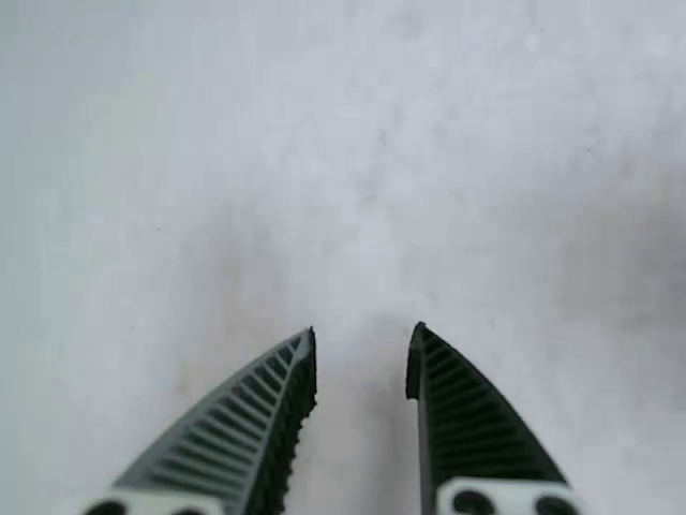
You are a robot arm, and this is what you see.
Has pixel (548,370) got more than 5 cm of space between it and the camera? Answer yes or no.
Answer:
yes
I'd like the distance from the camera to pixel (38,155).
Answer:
about 22.5 cm
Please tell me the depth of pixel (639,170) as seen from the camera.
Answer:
about 12.4 cm
